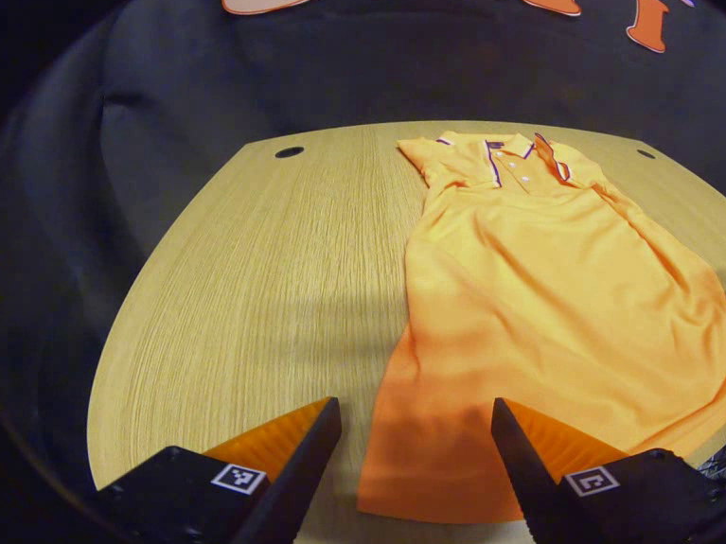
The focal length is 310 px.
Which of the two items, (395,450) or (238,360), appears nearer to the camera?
(395,450)

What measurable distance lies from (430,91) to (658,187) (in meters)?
0.515

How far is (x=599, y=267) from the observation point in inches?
8.85

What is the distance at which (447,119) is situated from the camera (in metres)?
0.591

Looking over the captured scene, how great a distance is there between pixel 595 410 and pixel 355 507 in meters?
0.168

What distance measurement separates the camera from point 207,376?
0.673 ft

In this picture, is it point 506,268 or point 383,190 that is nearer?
point 506,268

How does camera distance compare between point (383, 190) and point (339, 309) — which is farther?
point (383, 190)

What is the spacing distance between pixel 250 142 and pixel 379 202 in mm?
475

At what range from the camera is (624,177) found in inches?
14.04

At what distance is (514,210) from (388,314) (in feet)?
0.635

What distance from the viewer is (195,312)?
256 mm

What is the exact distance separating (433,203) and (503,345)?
194mm

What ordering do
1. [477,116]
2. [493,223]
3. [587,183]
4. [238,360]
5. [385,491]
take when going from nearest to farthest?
[385,491], [238,360], [493,223], [587,183], [477,116]

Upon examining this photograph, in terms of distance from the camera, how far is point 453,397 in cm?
16.8

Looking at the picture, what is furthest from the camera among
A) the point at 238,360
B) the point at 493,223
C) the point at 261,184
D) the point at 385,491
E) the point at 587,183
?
the point at 261,184

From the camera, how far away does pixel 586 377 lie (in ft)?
0.507

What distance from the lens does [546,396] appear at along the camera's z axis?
152 mm

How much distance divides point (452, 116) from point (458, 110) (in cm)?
2.3

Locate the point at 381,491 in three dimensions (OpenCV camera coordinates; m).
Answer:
(0.004, 0.141, 0.130)

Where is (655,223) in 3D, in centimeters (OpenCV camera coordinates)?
(37.1, -7.9, 25.0)

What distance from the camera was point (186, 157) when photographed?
1.876 ft

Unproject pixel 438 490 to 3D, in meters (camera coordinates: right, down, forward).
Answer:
(0.036, 0.139, 0.124)
